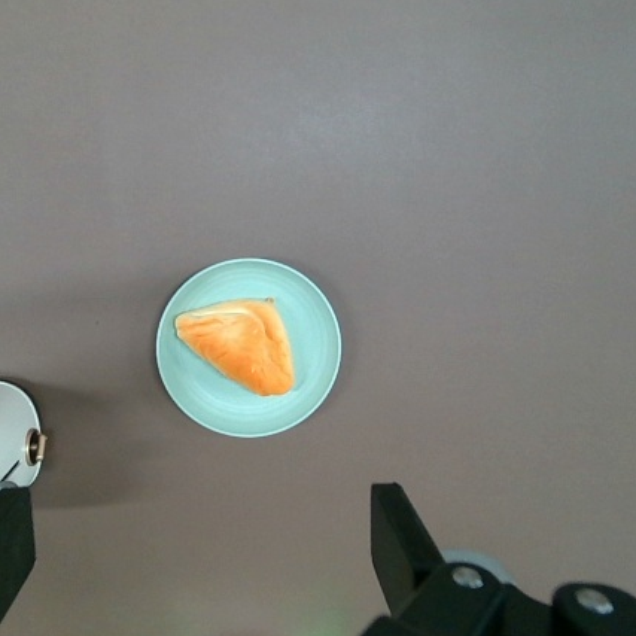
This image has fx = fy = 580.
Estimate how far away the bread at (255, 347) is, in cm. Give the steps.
Actual size ≈ 10.0 cm
Edges: (197, 354), (290, 343)
Size in the image = √((290 − 197)² + (354 − 343)²) = 94 px
Distance = focal length × actual size / size in the image = 580 × 10.0 / 94 = 61.7 cm
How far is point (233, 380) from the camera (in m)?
0.62
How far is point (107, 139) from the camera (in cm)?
60.8
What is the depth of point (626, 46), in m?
0.60
